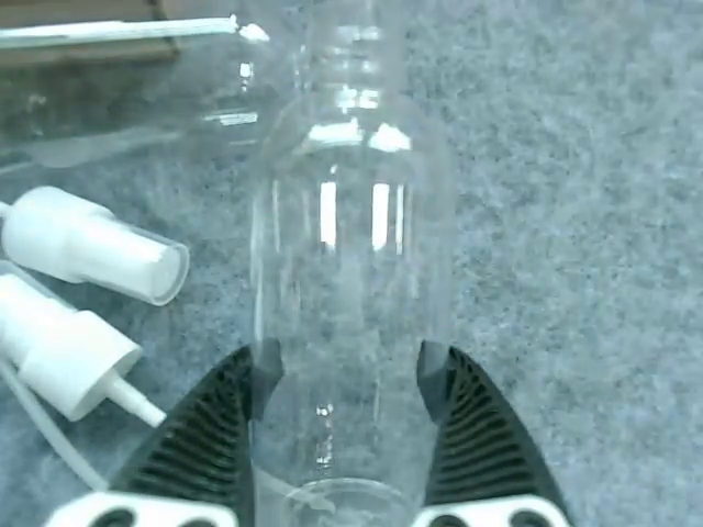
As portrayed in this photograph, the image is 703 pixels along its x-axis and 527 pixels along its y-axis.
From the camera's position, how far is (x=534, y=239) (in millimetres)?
151

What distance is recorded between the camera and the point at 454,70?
16.4 centimetres

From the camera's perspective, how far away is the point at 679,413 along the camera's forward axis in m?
0.14

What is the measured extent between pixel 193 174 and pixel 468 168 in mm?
84

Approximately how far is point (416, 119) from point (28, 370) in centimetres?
12.8

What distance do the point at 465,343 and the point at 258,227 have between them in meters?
0.07

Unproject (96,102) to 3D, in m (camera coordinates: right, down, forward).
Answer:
(-0.082, -0.050, 0.153)

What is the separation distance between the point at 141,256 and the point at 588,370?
0.13 metres

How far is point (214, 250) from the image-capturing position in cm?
14.4

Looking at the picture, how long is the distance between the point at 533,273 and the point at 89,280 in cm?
12.3

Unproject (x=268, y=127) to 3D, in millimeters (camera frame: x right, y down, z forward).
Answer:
(-30, -42, 154)

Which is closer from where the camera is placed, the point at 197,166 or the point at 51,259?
the point at 51,259

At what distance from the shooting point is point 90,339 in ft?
0.41

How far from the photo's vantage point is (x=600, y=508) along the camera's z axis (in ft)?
0.44

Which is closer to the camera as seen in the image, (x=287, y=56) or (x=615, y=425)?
(x=615, y=425)

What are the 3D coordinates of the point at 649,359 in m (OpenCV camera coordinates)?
(0.084, 0.028, 0.145)

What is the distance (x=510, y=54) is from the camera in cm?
16.8

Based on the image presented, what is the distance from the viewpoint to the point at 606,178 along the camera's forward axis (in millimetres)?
158

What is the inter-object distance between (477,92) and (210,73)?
0.09m

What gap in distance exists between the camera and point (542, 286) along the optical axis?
0.485 feet
